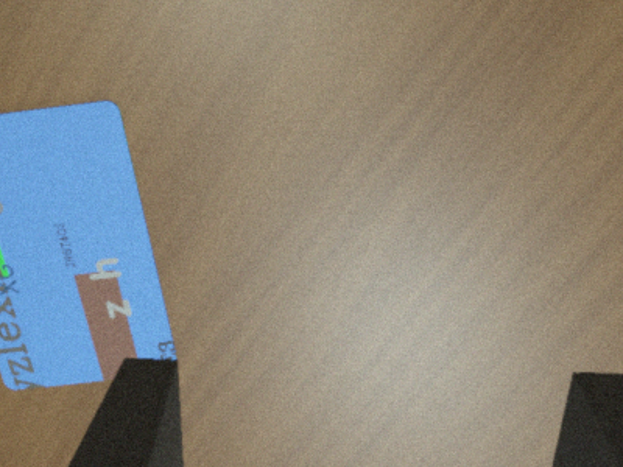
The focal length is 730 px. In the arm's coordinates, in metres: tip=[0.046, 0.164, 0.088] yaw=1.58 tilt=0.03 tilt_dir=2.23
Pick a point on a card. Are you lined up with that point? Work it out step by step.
Card: pixel (52, 240)
Where the gripper would land: (332, 166)
Error right in the image ≈ -0.077 m
Error up in the image ≈ -0.024 m
Image right, in the arm's axes = (cos(yaw), sin(yaw)) = (cos(1.58), sin(1.58)) = (-0.009, 1.000)
Image up, in the arm's axes = (-sin(yaw), cos(yaw)) = (-1.000, -0.009)
Move = error right × image right + error up × image up = -0.077 × (-0.009, 1.000) + (-0.024) × (-1.000, -0.009) = (0.025, -0.077) m
Target = tip + move = (0.046, 0.164) + (0.025, -0.077) = (0.071, 0.087) m
Distance to move = √(0.025² + (-0.077)²) = 0.081 m
Lined up (within 0.02 m)? 0.081 ≥ 0.02, so no
